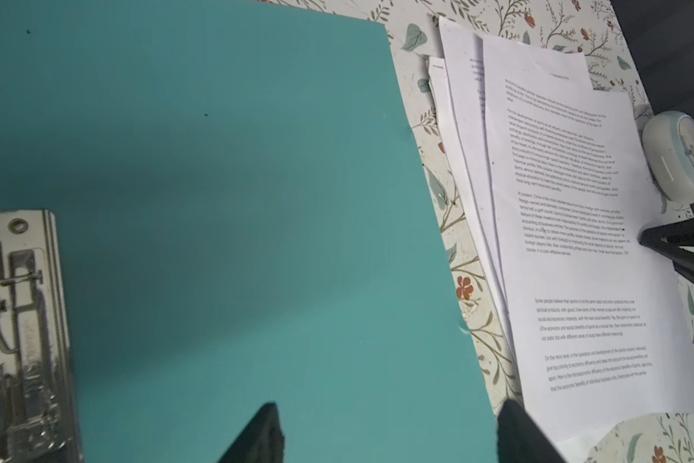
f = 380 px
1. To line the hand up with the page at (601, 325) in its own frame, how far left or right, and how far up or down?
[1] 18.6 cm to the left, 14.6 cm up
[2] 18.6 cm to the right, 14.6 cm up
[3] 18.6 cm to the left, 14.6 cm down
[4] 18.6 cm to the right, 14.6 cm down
[4]
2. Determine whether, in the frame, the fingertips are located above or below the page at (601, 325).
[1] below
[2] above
[1]
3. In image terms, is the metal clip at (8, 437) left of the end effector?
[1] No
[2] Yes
[2]
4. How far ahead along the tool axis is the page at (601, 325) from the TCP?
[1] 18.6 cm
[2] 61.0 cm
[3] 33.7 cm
[1]
